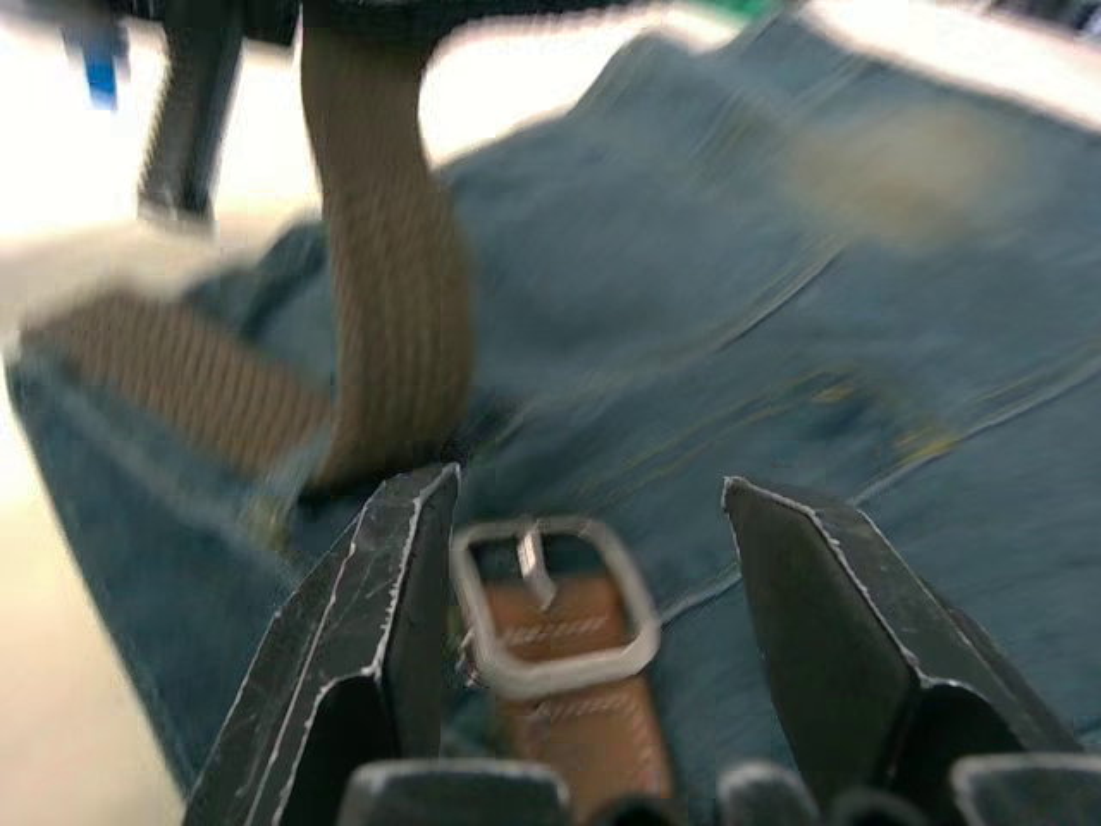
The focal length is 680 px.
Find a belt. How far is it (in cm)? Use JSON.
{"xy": [559, 649], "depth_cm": 15.1}
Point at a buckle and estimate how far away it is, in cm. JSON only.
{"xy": [513, 678], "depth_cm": 14.5}
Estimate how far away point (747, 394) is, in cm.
22.2
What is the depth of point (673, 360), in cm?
23.5
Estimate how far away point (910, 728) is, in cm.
6.1
